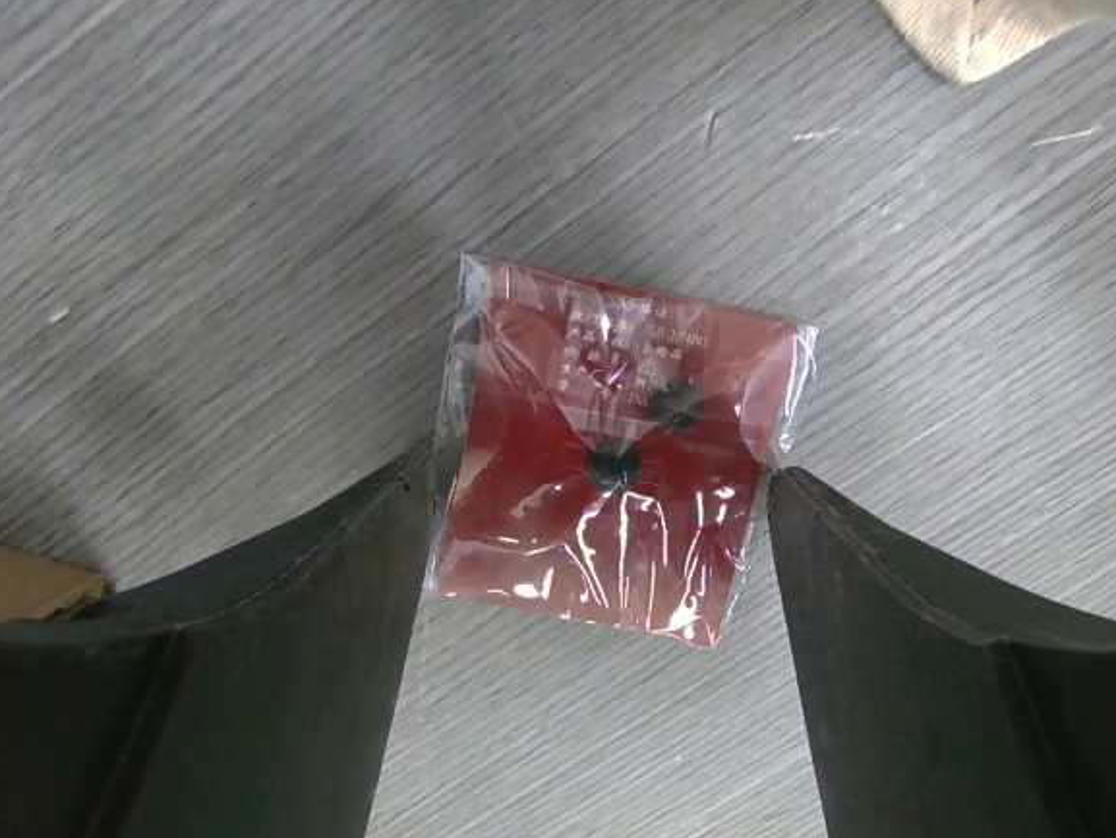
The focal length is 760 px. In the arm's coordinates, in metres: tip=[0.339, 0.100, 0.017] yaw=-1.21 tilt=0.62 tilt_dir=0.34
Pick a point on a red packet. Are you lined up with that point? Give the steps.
Red packet: pixel (621, 415)
Going straight down, the gripper lands at: (599, 481)
Error right in the image ≈ 0.004 m
Error up in the image ≈ 0.016 m
Image right, in the arm's axes = (cos(yaw), sin(yaw)) = (cos(-1.21), sin(-1.21)) = (0.353, -0.936)
Image up, in the arm's axes = (-sin(yaw), cos(yaw)) = (0.936, 0.353)
Move = error right · image right + error up · image up = 0.004 · (0.353, -0.936) + 0.016 · (0.936, 0.353) = (0.016, 0.002) m
Target = tip + move = (0.339, 0.100) + (0.016, 0.002) = (0.355, 0.102) m
Length of the move = √(0.016² + 0.002²) = 0.016 m
Lined up (within 0.02 m)? 0.016 < 0.02, so yes
